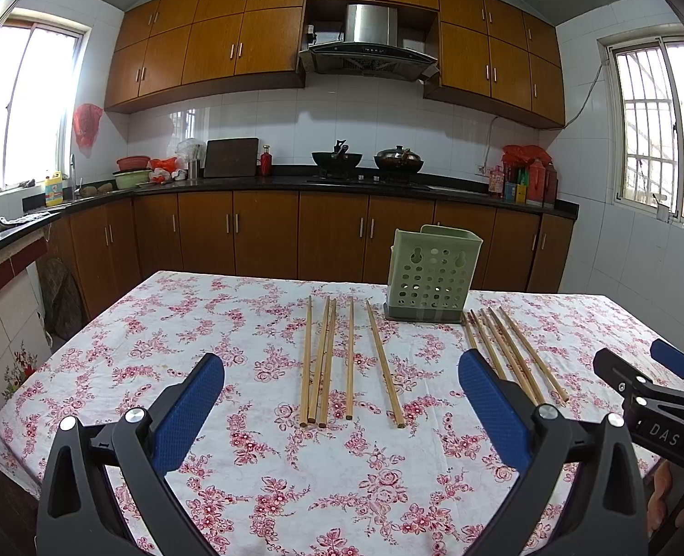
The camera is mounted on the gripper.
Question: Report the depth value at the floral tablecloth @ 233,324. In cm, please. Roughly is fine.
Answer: 39 cm

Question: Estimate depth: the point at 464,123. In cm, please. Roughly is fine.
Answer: 181 cm

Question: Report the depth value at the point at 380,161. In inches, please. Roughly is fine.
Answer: 65 in

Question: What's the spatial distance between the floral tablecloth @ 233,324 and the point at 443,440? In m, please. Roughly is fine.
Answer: 0.32 m

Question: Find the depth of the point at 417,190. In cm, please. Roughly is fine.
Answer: 149 cm

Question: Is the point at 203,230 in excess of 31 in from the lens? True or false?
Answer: true

